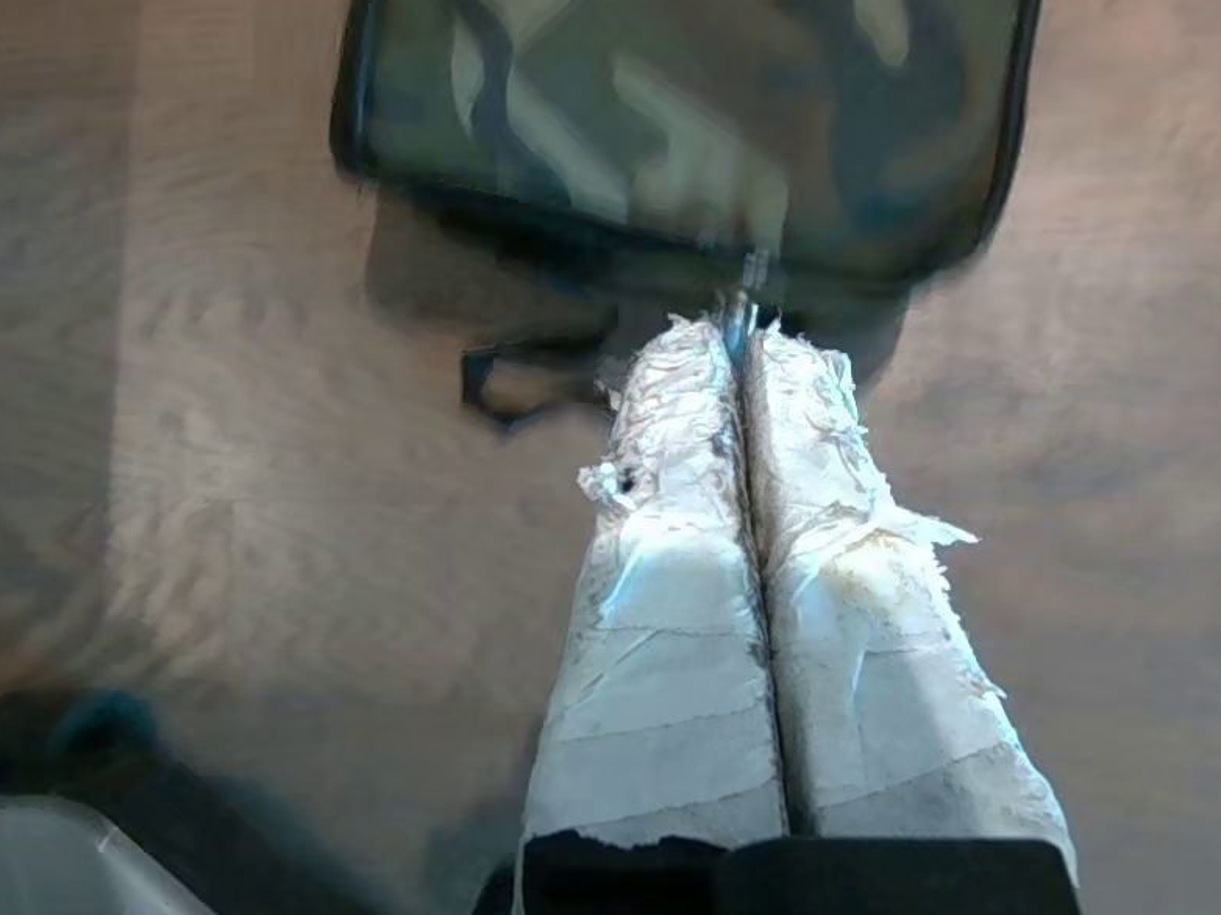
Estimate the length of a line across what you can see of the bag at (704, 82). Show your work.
Real span ≈ 31.0 cm
Edges: (345, 41), (1021, 119)
Apparent span = √((1021 - 345)² + (119 - 41)²) = 680 px
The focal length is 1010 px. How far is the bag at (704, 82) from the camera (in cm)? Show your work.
Distance from the camera = focal length · real span / apparent span = 1010 · 31.0 / 680 = 46.0 cm
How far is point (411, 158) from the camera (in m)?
0.460
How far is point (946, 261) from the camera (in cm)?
45.7
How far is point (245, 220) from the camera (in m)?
0.633
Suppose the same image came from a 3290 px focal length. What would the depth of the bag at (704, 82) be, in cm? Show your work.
Distance from the camera = focal length · real span / apparent span = 3290 · 31.0 / 680 = 150.0 cm
